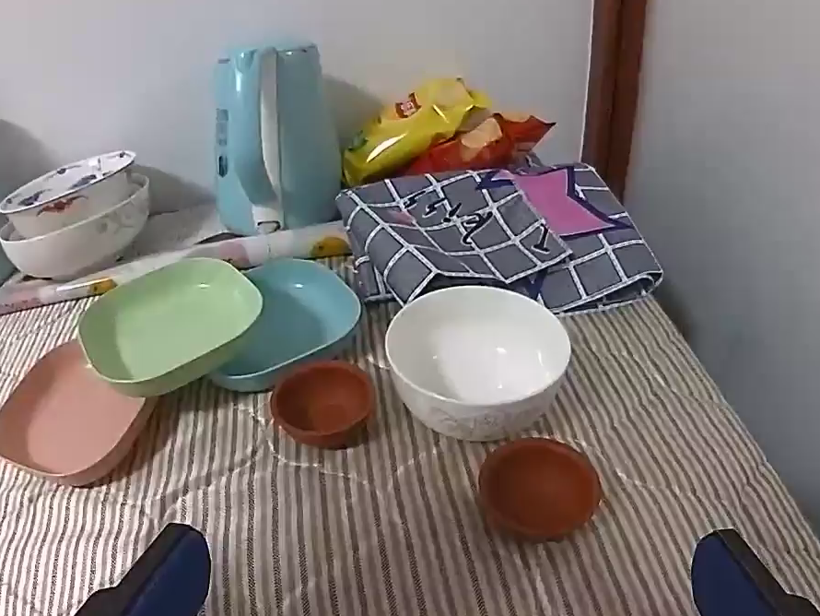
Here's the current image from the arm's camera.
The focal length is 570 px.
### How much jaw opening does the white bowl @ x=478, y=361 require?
4.6 in.

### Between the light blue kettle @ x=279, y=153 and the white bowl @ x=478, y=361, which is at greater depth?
The light blue kettle.

